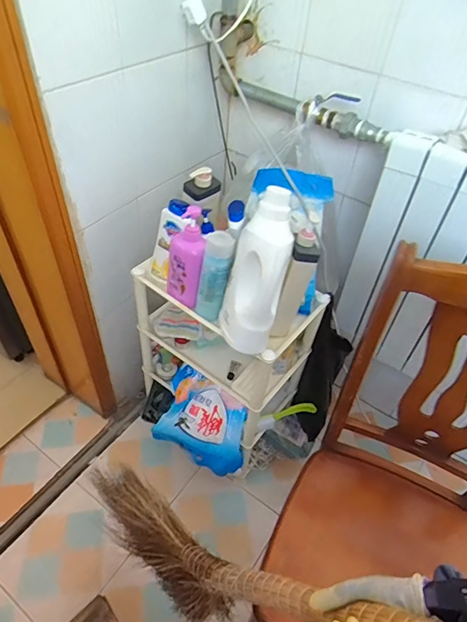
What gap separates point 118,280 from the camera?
1174mm

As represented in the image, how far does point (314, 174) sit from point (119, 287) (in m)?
0.611

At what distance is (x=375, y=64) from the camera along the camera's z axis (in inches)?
39.36

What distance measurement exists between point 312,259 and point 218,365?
42.6 cm

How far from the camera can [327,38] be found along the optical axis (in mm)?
1103

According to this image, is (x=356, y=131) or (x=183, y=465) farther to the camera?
(x=183, y=465)

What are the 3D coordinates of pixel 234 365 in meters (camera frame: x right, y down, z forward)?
(0.002, 0.144, 1.090)

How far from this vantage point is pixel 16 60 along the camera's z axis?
2.149 ft

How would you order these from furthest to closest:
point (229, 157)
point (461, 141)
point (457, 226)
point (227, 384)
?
point (229, 157)
point (227, 384)
point (457, 226)
point (461, 141)

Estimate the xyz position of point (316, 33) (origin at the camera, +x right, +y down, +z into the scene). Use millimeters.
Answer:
(225, -756, 1131)

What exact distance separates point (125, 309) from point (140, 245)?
209 mm

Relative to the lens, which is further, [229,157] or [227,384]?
[229,157]

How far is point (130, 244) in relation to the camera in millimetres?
1126

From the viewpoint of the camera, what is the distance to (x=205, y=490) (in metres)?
1.274

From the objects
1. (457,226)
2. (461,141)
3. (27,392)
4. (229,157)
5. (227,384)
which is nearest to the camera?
(461,141)

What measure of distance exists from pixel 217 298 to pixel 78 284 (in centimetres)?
35.2

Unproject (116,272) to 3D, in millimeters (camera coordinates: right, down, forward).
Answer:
(-326, -108, 1159)

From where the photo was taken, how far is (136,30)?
2.678 feet

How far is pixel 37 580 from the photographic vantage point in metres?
1.098

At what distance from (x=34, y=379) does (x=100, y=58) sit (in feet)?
3.606

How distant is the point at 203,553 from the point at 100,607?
395mm

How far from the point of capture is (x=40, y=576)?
1.105 meters

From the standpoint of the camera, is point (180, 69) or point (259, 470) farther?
point (259, 470)
